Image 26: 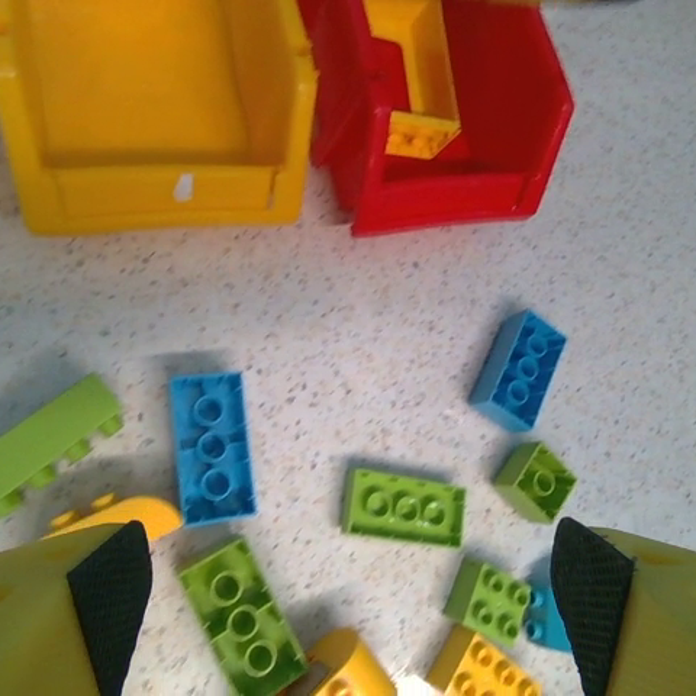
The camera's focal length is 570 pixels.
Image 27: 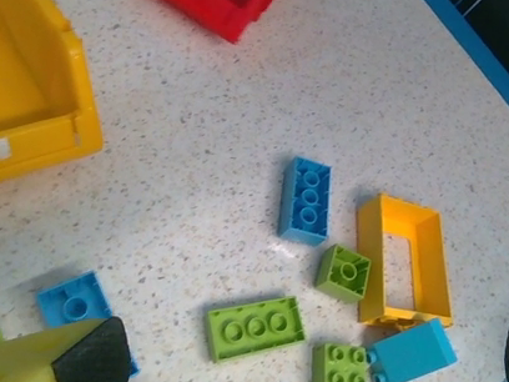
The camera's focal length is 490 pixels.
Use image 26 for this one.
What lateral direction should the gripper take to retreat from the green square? left
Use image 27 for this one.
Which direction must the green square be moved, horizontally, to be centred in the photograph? left
